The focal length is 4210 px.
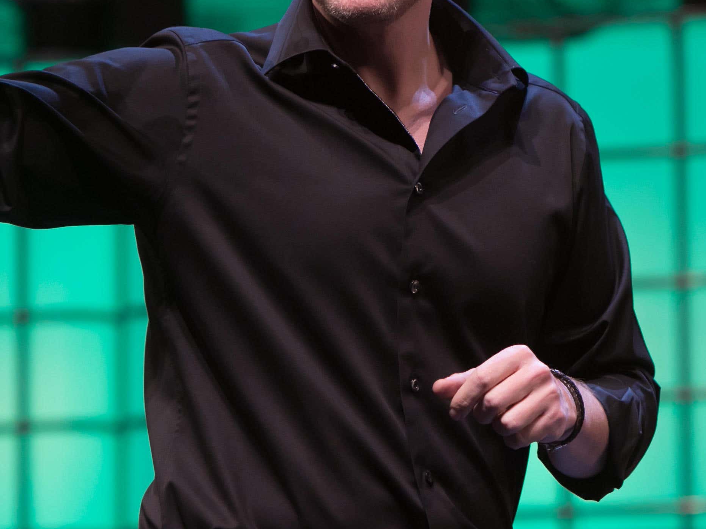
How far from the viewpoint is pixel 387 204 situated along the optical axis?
15.9ft

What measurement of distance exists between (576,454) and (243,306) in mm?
451

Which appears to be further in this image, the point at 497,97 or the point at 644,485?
the point at 644,485

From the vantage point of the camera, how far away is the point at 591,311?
5300mm

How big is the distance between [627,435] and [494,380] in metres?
0.70

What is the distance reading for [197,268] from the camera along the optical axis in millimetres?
4790

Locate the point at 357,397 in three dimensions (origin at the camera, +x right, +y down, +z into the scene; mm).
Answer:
(5, 150, 4748)

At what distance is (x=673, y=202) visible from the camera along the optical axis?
48.2 feet

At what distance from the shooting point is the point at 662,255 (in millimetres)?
14733

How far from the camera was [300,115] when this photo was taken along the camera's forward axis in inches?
193

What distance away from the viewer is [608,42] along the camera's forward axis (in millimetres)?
14897

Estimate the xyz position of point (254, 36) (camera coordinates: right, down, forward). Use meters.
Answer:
(-0.12, -0.27, 5.06)

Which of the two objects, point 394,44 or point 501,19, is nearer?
point 394,44

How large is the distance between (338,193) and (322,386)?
255 millimetres

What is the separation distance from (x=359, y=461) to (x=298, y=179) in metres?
0.36

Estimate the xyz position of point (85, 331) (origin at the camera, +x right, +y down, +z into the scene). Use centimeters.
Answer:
(-97, 24, 1534)

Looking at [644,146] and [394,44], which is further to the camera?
[644,146]

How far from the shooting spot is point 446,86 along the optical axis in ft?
17.5

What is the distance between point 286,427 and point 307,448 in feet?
0.13

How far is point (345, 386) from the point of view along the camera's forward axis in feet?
15.6

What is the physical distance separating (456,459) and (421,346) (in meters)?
0.14
